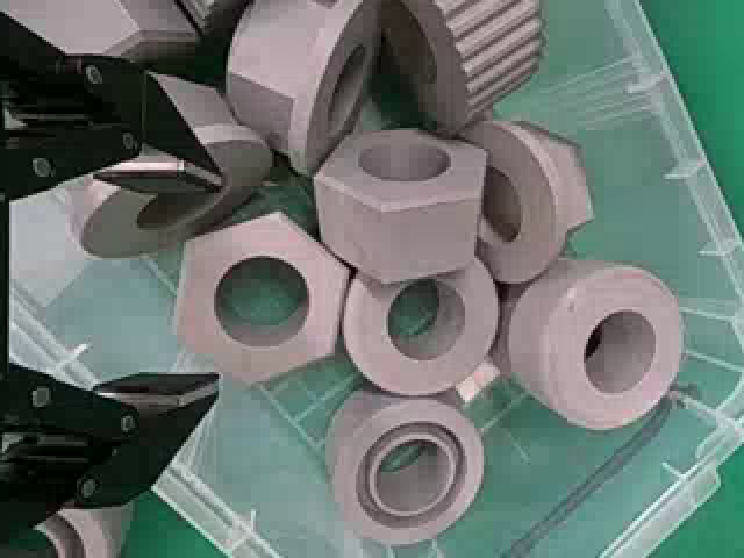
A gripper closing on the gray hexagonal nut at (x=412, y=215) needs an opening of about 0.085 metres.
